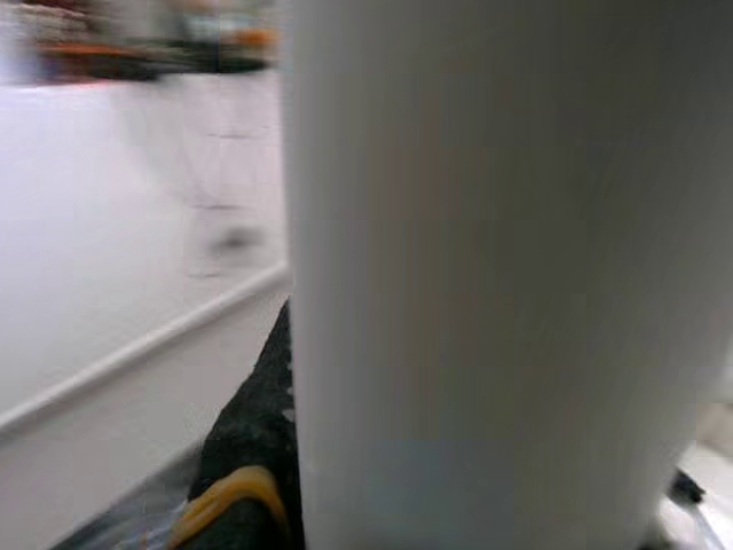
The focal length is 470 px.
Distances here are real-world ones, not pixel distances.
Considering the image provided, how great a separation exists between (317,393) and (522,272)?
2.8 centimetres

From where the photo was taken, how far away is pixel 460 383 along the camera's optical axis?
0.153 ft

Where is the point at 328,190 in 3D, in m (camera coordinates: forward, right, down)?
(0.045, -0.004, -0.008)

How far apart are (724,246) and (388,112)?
34 millimetres

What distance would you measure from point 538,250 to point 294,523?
0.048m

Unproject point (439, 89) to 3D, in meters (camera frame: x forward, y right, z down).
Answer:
(0.039, 0.006, -0.015)

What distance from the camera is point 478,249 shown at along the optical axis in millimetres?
42

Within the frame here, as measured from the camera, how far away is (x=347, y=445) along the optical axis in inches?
2.13

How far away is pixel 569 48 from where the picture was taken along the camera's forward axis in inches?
1.42

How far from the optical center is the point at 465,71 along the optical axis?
0.038 metres

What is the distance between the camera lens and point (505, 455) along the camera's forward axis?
49mm

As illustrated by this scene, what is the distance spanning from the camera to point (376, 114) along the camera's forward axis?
0.041 m

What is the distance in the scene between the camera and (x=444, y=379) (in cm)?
4.7

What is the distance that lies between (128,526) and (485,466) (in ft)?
1.036

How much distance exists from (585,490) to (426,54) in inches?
1.96

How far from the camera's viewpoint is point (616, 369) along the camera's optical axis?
46 mm

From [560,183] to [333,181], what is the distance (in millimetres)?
20

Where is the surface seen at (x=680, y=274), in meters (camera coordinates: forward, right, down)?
(0.043, 0.029, 0.000)
